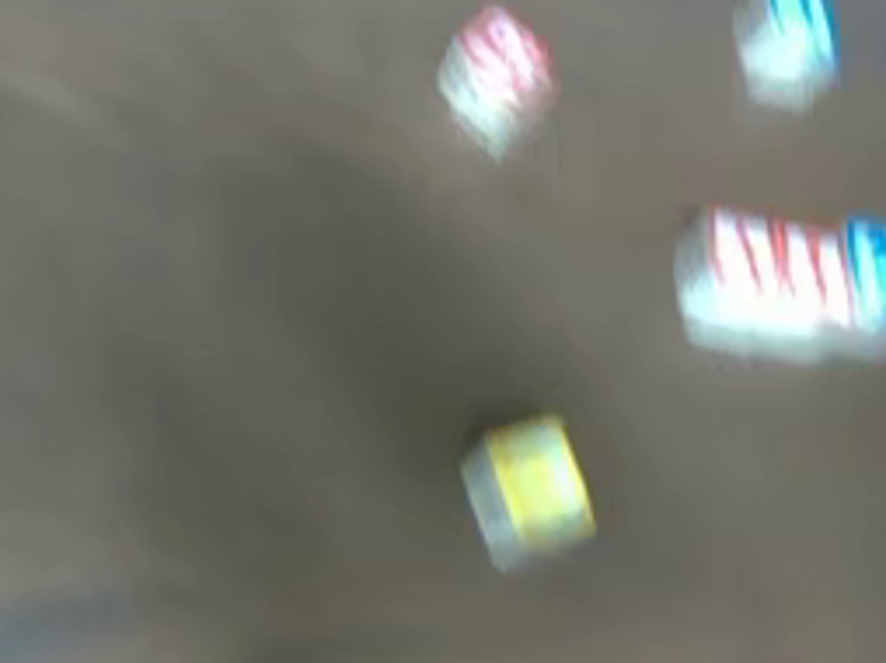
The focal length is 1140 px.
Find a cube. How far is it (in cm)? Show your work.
Position in the image: (521, 469)
Edge pixels: (473, 509), (582, 472)
Apparent size = √((582 - 473)² + (509 - 472)²) = 115 px
Real size ≈ 4.1 cm
Distance from the camera = focal length · real size / apparent size = 1140 · 4.1 / 115 = 40.6 cm
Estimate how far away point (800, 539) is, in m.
0.435
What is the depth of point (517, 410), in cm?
43.3
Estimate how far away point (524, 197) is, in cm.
47.0
